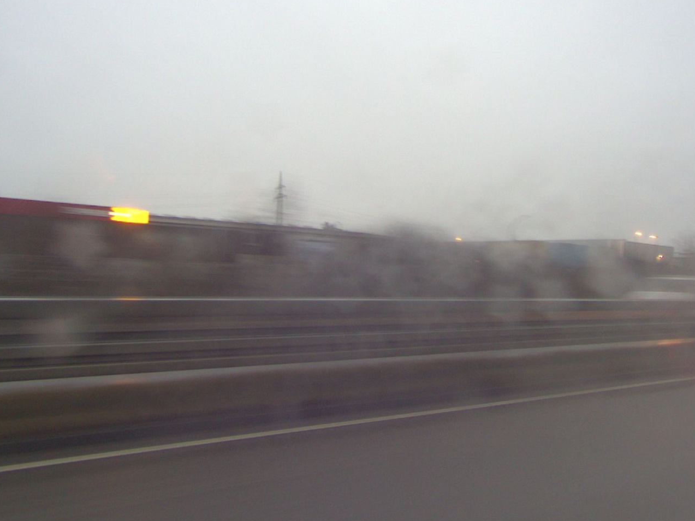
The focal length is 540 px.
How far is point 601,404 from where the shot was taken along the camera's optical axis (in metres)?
6.47

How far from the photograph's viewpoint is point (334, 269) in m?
23.8

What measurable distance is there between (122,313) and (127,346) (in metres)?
0.33

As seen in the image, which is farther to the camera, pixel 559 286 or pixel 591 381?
pixel 559 286

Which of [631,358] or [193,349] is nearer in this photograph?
[193,349]

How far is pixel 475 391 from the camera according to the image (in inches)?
281

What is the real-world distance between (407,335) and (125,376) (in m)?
3.56

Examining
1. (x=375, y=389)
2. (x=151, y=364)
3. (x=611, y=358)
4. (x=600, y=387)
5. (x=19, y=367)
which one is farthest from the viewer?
(x=611, y=358)

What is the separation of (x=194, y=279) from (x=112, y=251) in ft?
11.0

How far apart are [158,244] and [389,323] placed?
15872 millimetres

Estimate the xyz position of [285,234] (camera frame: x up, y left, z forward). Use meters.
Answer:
(1.16, 2.92, 25.40)

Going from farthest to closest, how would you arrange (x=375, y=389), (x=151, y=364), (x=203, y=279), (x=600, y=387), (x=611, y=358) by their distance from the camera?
1. (x=203, y=279)
2. (x=611, y=358)
3. (x=600, y=387)
4. (x=375, y=389)
5. (x=151, y=364)

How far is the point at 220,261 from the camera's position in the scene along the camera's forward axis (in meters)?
21.8

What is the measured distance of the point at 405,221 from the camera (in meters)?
26.3

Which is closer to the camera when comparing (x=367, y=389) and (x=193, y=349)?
(x=193, y=349)

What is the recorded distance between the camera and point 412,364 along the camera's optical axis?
8618 millimetres

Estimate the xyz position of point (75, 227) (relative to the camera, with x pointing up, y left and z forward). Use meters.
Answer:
(1.06, 9.17, 17.99)

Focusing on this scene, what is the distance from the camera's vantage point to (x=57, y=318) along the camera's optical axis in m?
5.33

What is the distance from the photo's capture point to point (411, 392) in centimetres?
699

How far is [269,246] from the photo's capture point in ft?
80.1

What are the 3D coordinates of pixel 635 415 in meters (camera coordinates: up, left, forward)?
(-1.70, -3.27, 6.11)

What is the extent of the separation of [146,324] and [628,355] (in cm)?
809

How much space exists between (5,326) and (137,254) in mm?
16336
